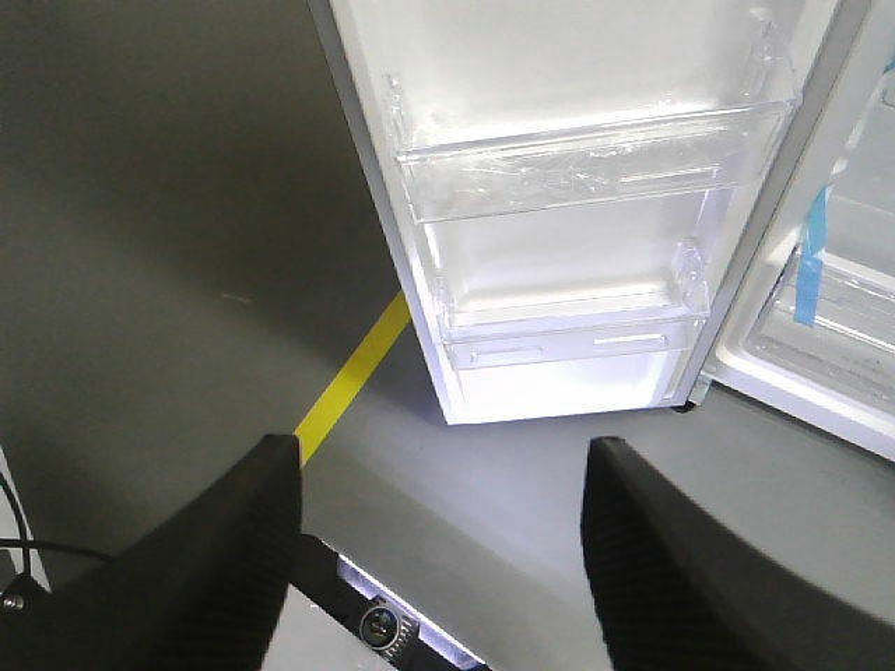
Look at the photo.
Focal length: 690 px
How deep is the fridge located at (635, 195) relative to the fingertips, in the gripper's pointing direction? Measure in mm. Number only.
419
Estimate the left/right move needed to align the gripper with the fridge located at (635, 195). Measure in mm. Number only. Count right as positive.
147
